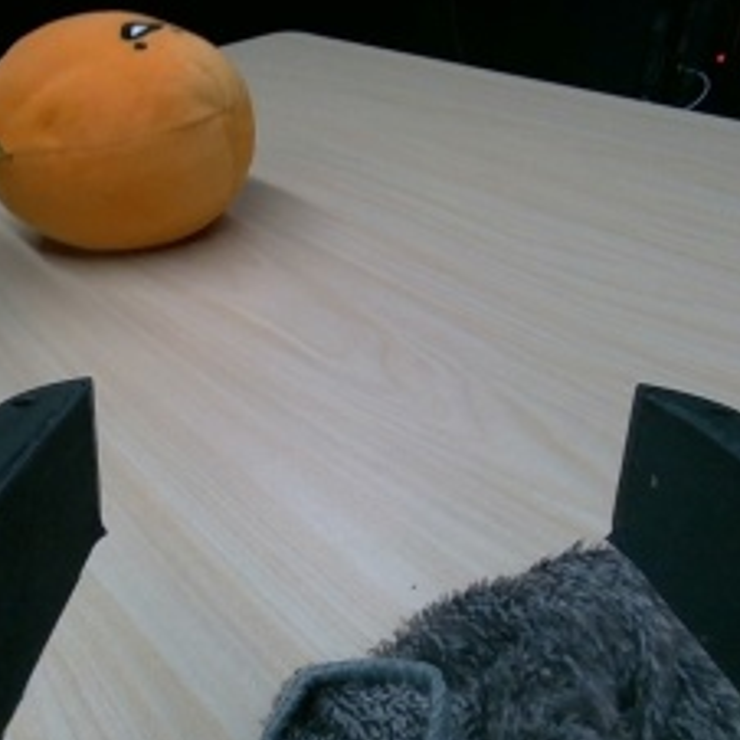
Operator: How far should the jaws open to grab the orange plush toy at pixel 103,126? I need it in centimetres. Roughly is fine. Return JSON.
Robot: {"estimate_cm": 12}
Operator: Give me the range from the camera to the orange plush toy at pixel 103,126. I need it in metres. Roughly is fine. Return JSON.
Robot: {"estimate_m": 0.32}
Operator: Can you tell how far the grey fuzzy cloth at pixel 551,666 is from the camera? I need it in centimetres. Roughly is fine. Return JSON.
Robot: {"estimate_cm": 14}
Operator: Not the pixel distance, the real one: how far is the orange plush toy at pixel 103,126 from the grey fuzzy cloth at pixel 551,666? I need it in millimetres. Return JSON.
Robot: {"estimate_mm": 278}
